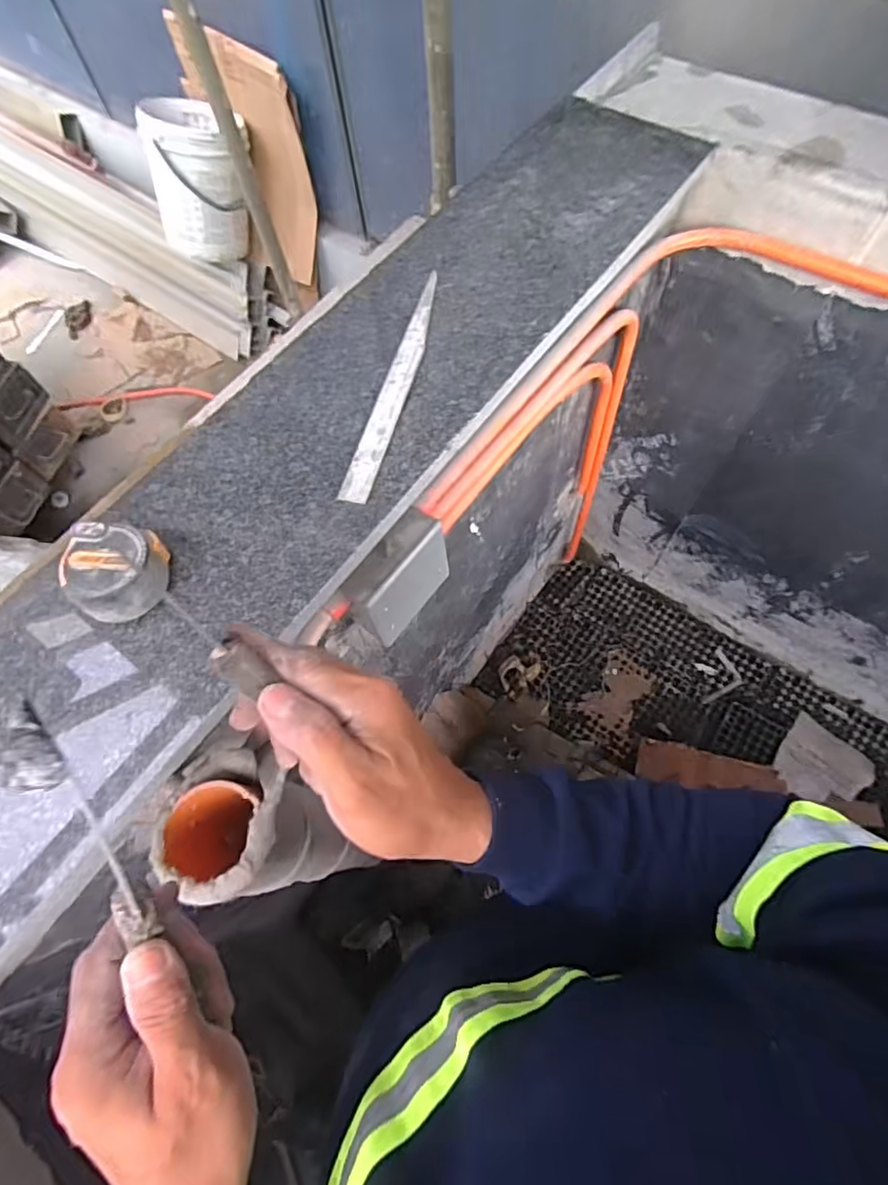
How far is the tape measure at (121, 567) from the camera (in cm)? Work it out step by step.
Endpoints: (57, 572), (170, 572)
Physical size ≈ 8.7 cm
Apparent size = 170 - 57 = 113 px
Focal length ≈ 560 px
Distance from the camera = focal length · physical size / apparent size = 560 · 8.7 / 113 = 43.1 cm
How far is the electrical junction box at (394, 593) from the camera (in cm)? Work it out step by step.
Endpoints: (442, 531), (355, 620)
Physical size ≈ 13.0 cm
Apparent size = √((442 - 355)² + (620 - 531)²) = 124 px
Distance from the camera = focal length · physical size / apparent size = 560 · 13.0 / 124 = 58.7 cm
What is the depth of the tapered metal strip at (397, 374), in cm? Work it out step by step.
Endpoints: (437, 277), (350, 504)
Physical size ≈ 22.7 cm
Apparent size = √((437 - 350)² + (504 - 277)²) = 243 px
Distance from the camera = focal length · physical size / apparent size = 560 · 22.7 / 243 = 52.3 cm
